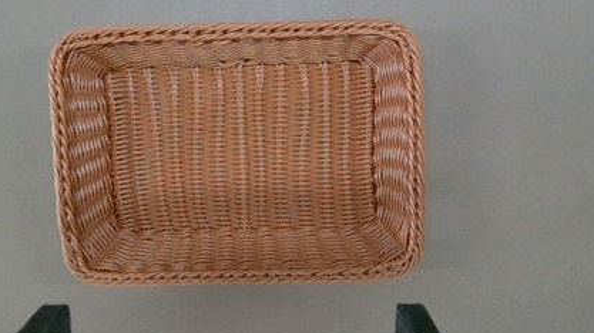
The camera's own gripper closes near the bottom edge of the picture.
How much farther forward along the gripper's axis is the brown basket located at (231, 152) than the fingertips? (in inches) Just the number.

15.9

How far should you strafe to line up with the brown basket? (in inches)

1.2 left

